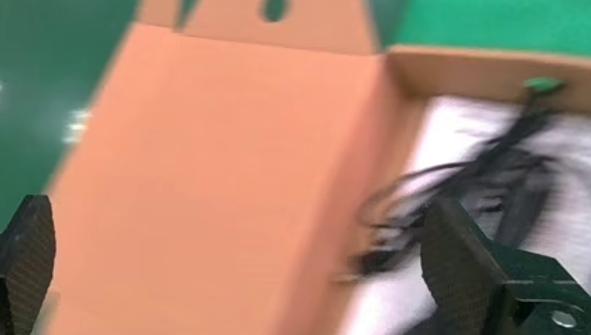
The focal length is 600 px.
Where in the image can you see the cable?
(480, 189)

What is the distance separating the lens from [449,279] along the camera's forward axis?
14.9 cm

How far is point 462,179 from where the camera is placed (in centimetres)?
34.4

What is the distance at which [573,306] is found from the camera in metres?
0.12

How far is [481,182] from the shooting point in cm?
34.1

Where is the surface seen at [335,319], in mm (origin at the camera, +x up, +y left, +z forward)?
(-88, -22, 355)

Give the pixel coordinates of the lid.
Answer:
[227,201]

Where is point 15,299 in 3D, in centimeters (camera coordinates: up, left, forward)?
(-2.8, 5.8, 11.7)

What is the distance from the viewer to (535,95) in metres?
0.35

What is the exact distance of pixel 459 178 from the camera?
13.67 inches

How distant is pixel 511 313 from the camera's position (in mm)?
124

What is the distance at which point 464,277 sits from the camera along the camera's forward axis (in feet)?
0.46
